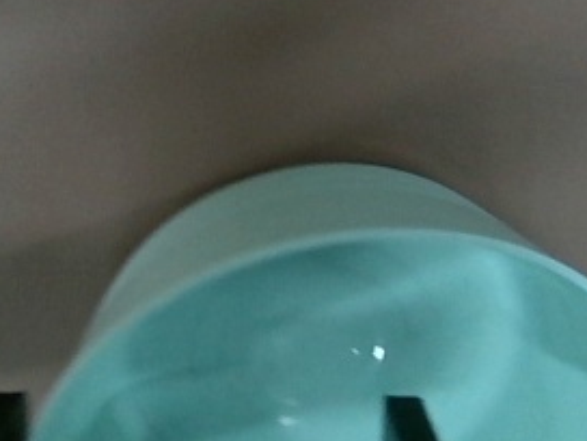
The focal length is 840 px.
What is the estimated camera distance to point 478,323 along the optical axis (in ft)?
0.646

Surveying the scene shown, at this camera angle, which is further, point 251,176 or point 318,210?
point 251,176

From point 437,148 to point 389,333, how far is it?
47mm

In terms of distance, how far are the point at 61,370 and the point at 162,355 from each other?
2.3 centimetres

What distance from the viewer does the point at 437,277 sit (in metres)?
0.189

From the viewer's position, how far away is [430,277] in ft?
0.621

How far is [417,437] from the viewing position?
0.145 meters

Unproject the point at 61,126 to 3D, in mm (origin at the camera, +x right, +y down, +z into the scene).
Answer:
(-45, -18, 158)

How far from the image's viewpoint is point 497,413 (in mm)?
202

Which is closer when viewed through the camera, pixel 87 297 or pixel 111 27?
pixel 111 27

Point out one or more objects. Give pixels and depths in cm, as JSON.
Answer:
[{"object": "bowl", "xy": [352, 398], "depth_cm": 20.6}]

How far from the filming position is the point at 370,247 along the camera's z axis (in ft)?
0.601

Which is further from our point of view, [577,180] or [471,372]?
[471,372]

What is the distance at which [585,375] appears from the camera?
7.08 inches

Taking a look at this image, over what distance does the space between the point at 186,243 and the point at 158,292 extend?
0.060ft

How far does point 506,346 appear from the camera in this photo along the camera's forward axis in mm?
198

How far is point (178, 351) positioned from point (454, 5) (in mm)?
96

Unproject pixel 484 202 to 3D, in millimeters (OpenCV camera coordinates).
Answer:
(41, -4, 182)
